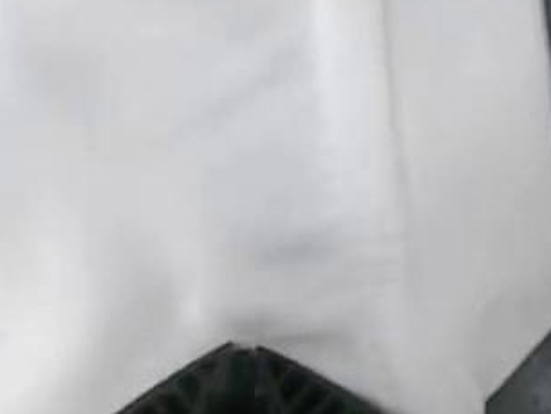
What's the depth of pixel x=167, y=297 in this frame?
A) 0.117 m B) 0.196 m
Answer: A
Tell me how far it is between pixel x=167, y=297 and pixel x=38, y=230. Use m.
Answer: 0.020 m.
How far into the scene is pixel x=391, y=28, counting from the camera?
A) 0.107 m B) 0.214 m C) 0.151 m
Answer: A
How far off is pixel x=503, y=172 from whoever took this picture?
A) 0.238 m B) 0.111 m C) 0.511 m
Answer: B
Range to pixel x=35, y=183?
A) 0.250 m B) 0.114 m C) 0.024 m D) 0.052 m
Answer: B
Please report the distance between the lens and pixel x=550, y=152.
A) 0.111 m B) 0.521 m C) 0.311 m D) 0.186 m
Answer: A
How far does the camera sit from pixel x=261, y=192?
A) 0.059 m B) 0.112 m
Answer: B
